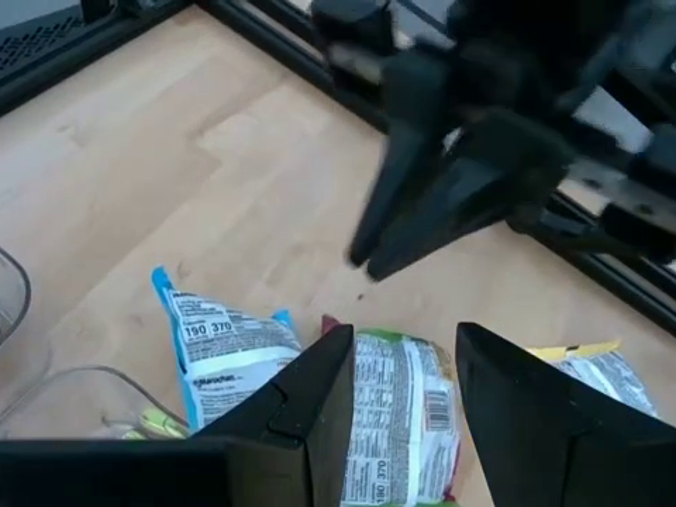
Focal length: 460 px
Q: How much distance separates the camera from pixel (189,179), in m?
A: 0.412 m.
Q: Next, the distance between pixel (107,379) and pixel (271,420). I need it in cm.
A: 30.6 cm.
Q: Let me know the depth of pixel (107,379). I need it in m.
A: 0.321 m.
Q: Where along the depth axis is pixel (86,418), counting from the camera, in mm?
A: 307 mm.
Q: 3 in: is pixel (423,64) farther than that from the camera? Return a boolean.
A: True
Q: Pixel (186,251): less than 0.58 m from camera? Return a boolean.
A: True
